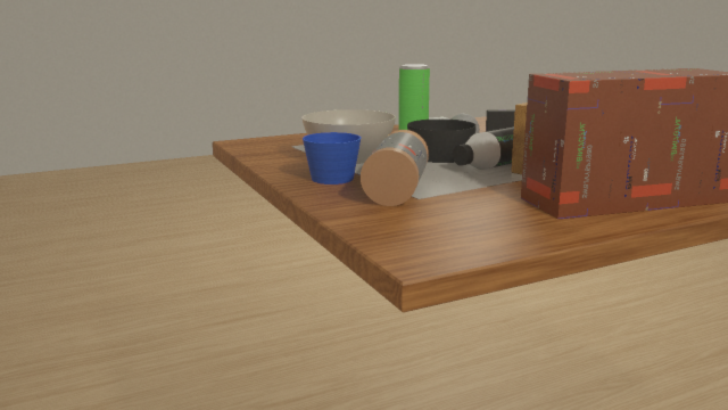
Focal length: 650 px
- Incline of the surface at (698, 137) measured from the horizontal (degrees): 90
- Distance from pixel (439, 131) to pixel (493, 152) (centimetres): 9
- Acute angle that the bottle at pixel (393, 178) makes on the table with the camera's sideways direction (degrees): 79
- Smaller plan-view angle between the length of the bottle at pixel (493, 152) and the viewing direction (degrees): 52
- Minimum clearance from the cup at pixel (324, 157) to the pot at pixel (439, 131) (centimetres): 12
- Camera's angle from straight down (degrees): 73
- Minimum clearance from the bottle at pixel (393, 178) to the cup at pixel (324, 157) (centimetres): 3
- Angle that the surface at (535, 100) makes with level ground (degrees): 90
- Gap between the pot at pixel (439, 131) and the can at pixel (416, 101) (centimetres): 5
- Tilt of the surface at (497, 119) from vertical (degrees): 0
